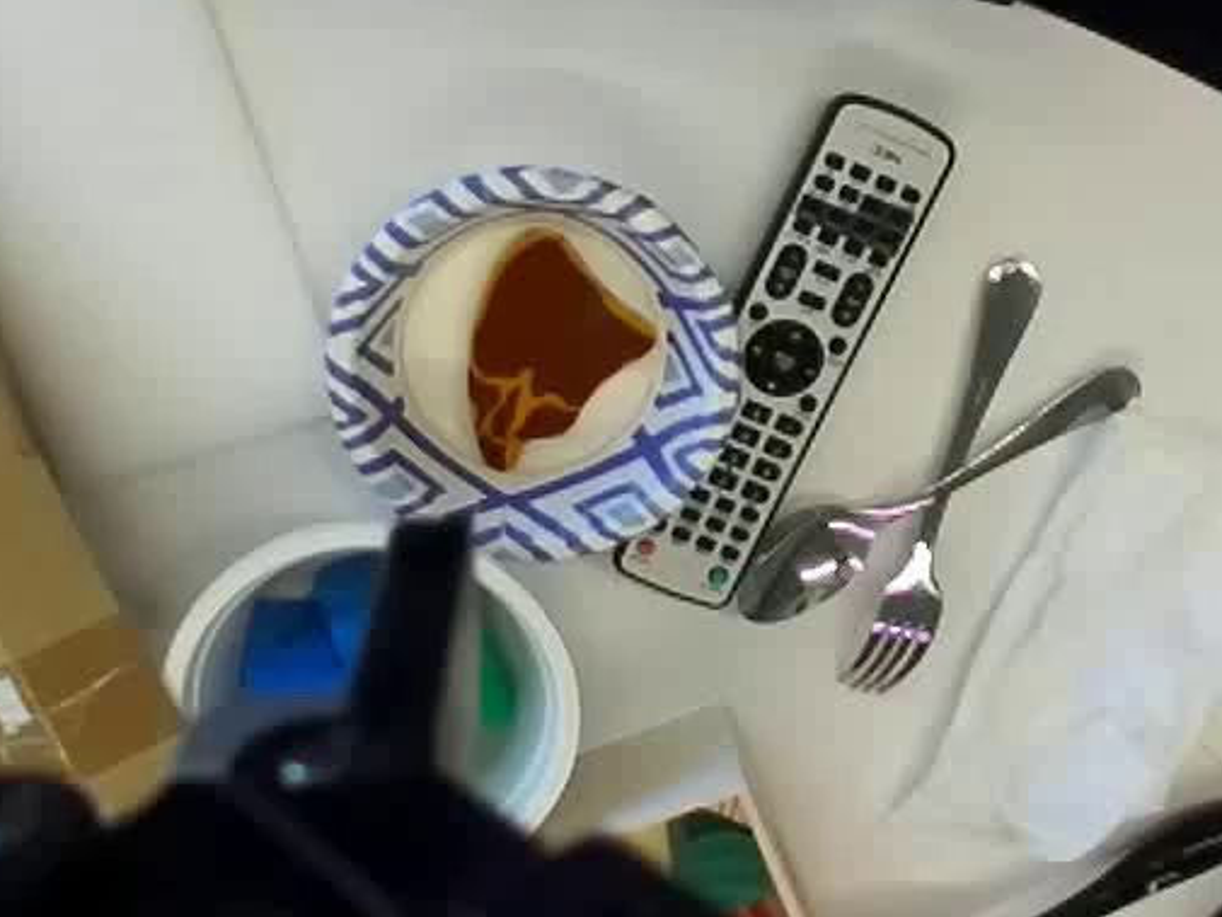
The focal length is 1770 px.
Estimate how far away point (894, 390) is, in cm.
69.4
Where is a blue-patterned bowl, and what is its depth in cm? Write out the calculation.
Position in the image: (565, 514)
Edge pixels: (341, 283), (724, 433)
Span in the image = √((724 − 341)² + (433 − 283)²) = 411 px
True span ≈ 15.0 cm
Distance from the camera = focal length × true span / span in the image = 1770 × 15.0 / 411 = 64.6 cm
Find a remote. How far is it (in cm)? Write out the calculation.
Position in the image: (877, 163)
Edge pixels: (671, 593), (903, 111)
Span in the image = √((903 − 671)² + (593 − 111)²) = 535 px
True span ≈ 20.9 cm
Distance from the camera = focal length × true span / span in the image = 1770 × 20.9 / 535 = 69.1 cm
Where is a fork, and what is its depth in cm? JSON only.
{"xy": [908, 610], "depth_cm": 72.6}
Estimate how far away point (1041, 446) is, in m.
0.704
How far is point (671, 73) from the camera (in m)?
0.648
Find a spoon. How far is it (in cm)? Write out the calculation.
Position in the image: (811, 555)
Edge pixels: (736, 593), (1136, 393)
Span in the image = √((1136 − 736)² + (593 − 393)²) = 447 px
True span ≈ 17.6 cm
Distance from the camera = focal length × true span / span in the image = 1770 × 17.6 / 447 = 69.7 cm
